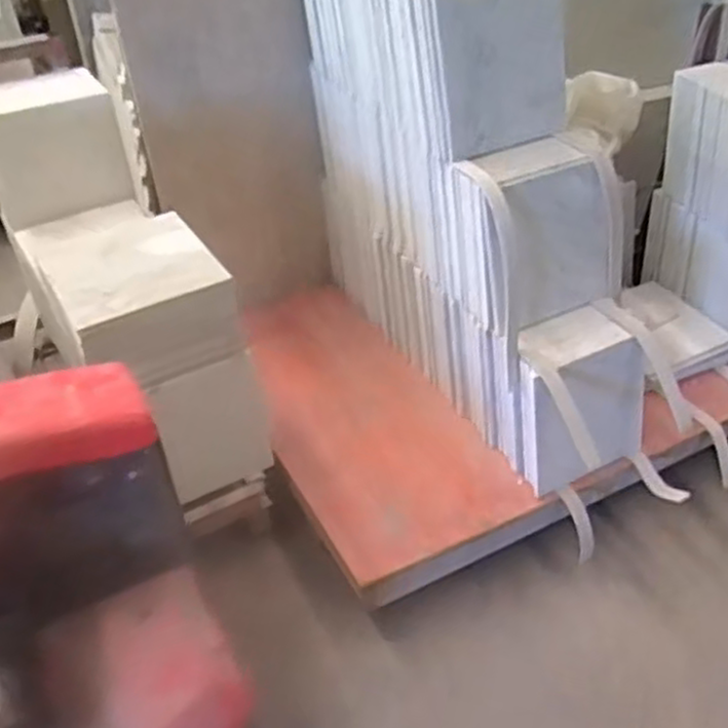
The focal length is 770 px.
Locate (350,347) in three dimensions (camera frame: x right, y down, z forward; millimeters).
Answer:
(-37, -43, 2180)

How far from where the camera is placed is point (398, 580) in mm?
1618

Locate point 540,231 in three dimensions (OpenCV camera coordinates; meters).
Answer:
(0.382, -0.284, 1.696)

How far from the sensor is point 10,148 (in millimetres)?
1892

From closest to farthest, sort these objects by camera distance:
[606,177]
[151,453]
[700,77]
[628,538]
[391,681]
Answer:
[151,453], [391,681], [606,177], [628,538], [700,77]

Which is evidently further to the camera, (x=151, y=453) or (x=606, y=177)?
(x=606, y=177)

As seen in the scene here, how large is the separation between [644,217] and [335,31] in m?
1.172

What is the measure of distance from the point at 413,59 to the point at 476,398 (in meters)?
0.776

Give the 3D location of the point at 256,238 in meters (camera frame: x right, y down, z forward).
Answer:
(-0.314, -0.360, 2.279)

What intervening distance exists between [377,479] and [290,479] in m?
0.208

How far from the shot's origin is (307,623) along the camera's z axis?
1636 mm

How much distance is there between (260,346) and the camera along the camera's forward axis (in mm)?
2144

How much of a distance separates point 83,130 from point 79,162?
79 millimetres

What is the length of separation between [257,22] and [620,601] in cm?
169.2

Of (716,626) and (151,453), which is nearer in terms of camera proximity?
(151,453)

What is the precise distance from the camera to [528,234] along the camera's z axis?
5.498ft

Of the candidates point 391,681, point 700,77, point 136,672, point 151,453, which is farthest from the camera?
point 700,77

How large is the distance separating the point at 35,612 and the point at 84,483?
0.208 metres

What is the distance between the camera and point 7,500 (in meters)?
1.059

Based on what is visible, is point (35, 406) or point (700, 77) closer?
point (35, 406)

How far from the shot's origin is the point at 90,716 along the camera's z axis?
1.052 metres

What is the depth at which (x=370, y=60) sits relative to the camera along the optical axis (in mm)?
1825

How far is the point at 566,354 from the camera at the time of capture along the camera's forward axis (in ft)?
5.395
